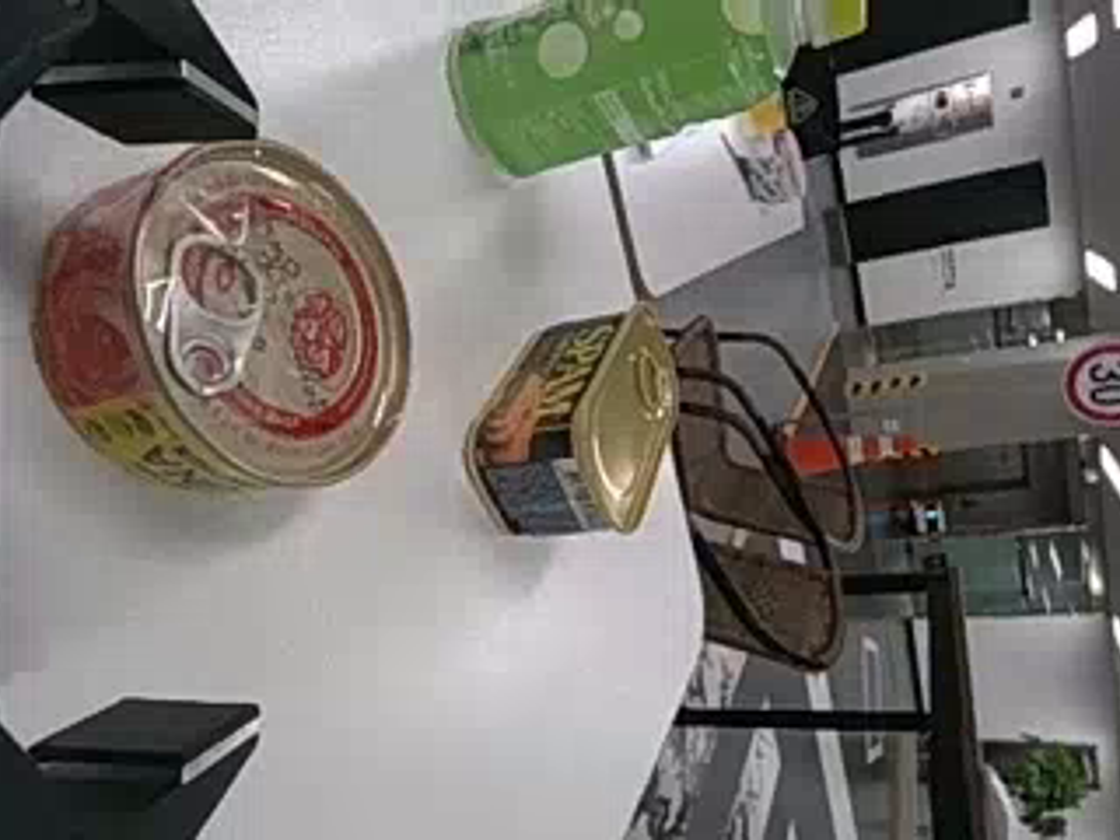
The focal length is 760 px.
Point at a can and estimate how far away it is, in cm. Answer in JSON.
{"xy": [222, 323], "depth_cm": 15.2}
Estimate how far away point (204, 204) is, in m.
0.152
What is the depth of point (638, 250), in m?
0.761
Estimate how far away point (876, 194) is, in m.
7.473
